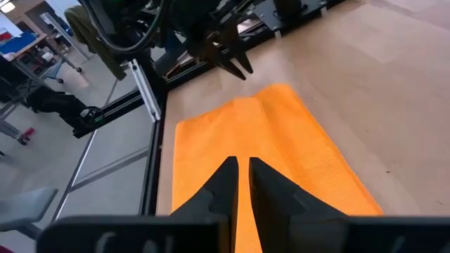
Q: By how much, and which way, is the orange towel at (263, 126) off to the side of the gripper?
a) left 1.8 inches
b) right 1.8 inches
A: b) right 1.8 inches
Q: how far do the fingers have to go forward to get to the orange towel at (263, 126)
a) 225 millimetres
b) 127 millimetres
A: a) 225 millimetres
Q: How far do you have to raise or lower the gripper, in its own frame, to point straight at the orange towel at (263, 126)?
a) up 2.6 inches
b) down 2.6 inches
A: b) down 2.6 inches
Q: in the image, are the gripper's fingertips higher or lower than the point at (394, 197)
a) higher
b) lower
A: a) higher
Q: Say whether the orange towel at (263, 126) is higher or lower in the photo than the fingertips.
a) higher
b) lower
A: a) higher
